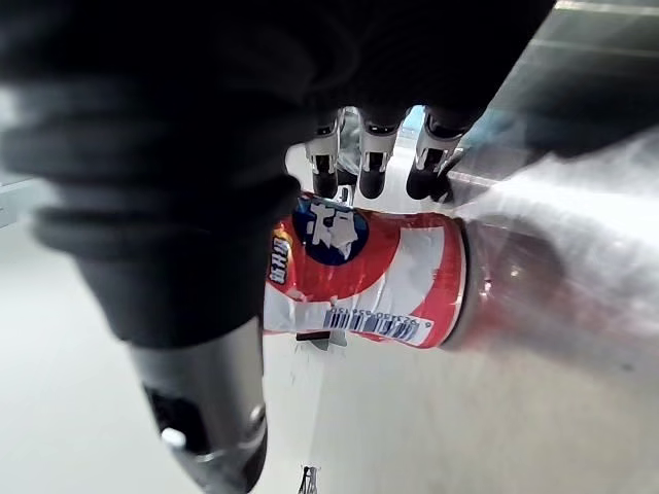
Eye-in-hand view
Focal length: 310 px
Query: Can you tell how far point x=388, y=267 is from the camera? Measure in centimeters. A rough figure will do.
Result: About 14cm
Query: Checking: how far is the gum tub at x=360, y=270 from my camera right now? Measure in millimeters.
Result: About 136mm
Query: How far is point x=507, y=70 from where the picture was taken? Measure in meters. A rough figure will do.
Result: About 0.08m
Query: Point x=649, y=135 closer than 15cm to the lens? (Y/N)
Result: Y
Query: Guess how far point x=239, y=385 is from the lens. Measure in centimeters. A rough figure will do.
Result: About 7cm
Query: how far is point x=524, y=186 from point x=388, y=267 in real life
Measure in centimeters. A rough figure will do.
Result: About 6cm
